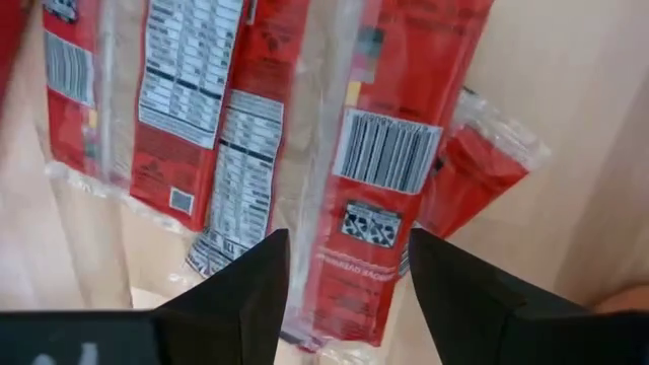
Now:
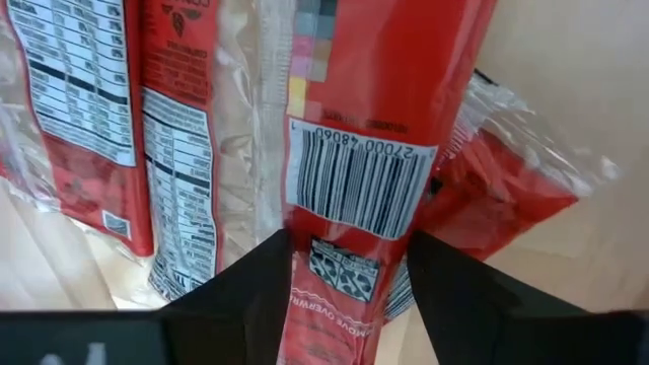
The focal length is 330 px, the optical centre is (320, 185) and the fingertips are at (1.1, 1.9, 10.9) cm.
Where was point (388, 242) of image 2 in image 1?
[409, 196]
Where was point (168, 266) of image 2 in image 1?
[220, 237]
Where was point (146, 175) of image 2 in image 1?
[216, 157]
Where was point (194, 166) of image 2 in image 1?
[264, 146]
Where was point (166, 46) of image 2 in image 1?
[259, 59]
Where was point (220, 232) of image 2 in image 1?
[273, 201]
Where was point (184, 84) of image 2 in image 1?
[268, 85]
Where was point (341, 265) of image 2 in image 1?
[372, 220]
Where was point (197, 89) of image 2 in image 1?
[278, 89]
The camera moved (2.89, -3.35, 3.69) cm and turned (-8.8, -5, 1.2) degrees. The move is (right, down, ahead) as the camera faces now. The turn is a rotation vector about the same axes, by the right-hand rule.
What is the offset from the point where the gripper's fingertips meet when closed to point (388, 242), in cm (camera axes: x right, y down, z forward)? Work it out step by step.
Same point in image 1: (409, 196)
Lens distortion: small
With the camera's turn undone = (409, 196) rotated by (8.8, 5, -1.2) degrees = (441, 142)
Shift in y = 142 - 242 = -100 px
Pixels from centre = 142 - 185 = -43 px
Depth = (focal length * move down - pixels from centre * move ahead) / shift = (330 * (-3.35) - (-43) * 3.69) / (-100) = (-1105.5 - (-158.67)) / (-100) = -946.83 / (-100) = 9.5 cm
Right of the camera = (x - centre x) * depth / focal length = (388 - 320) * 9.5 / 330 = 2.0 cm
Down from the camera = (y - centre y) * depth / focal length = (242 - 185) * 9.5 / 330 = 1.6 cm
Offset = (right, down, depth) - fingertips = (2.0, 1.6, 9.5) - (1.1, 1.9, 10.9) = (0.9, -0.3, -1.4) cm
If I closed now, would that point be between the fingertips? yes
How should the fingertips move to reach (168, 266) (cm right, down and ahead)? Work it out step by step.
Same point in image 1: (220, 237)
Lens distortion: small
With the camera's turn undone = (220, 237) rotated by (8.8, 5, -1.2) degrees = (252, 187)
Shift in x = 252 - 168 = 84 px
Pixels from centre = 252 - 320 = -68 px
Depth = (focal length * move right - pixels from centre * move ahead) / shift = (330 * 2.89 - (-68) * 3.69) / 84 = (953.7 - (-250.92)) / 84 = 1204.62 / 84 = 14.3 cm
Right of the camera = (x - centre x) * depth / focal length = (168 - 320) * 14.3 / 330 = -6.6 cm
Down from the camera = (y - centre y) * depth / focal length = (266 - 185) * 14.3 / 330 = 3.5 cm
Offset = (right, down, depth) - fingertips = (-6.6, 3.5, 14.3) - (1.1, 1.9, 10.9) = (-7.7, 1.6, 3.4) cm
If I closed now, would that point be between the fingertips? no
